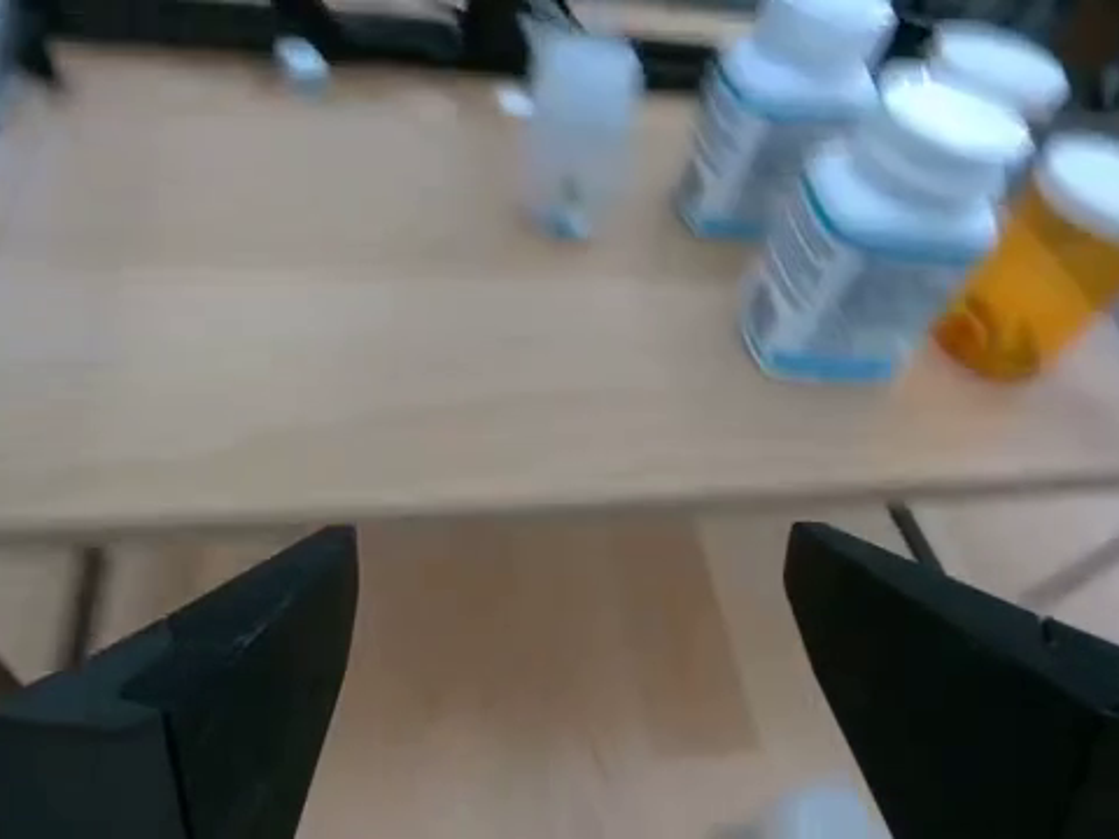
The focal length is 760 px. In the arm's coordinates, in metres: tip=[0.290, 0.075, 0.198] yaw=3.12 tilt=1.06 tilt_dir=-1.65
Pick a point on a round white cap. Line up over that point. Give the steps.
Round white cap: at (1108, 185)
Going straight down, the gripper lands at: (513, 709)
Offset right in the image ~ 0.161 m
Offset up in the image ~ 0.128 m
Image right, in the arm's axes = (cos(yaw), sin(yaw)) = (cos(3.12), sin(3.12)) = (-1.000, 0.022)
Image up, in the arm's axes = (-sin(yaw), cos(yaw)) = (-0.022, -1.000)
Move = offset right * image right + offset up * image up = 0.161 * (-1.000, 0.022) + 0.128 * (-0.022, -1.000) = (-0.164, -0.124) m
Target = tip + move = (0.290, 0.075) + (-0.164, -0.124) = (0.126, -0.049) m
Distance to move = sqrt((-0.164)**2 + (-0.124)**2) = 0.206 m
Lined up already (within 0.02 m)? 0.206 >= 0.02, so no
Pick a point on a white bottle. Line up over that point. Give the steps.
White bottle: at (884, 229)
Going straight down, the gripper lands at: (513, 709)
Offset right in the image ~ 0.091 m
Offset up in the image ~ 0.106 m
Image right, in the arm's axes = (cos(yaw), sin(yaw)) = (cos(3.12), sin(3.12)) = (-1.000, 0.022)
Image up, in the arm's axes = (-sin(yaw), cos(yaw)) = (-0.022, -1.000)
Move = offset right * image right + offset up * image up = 0.091 * (-1.000, 0.022) + 0.106 * (-0.022, -1.000) = (-0.093, -0.104) m
Target = tip + move = (0.290, 0.075) + (-0.093, -0.104) = (0.197, -0.029) m
Distance to move = sqrt((-0.093)**2 + (-0.104)**2) = 0.140 m
Lined up already (within 0.02 m)? 0.140 >= 0.02, so no
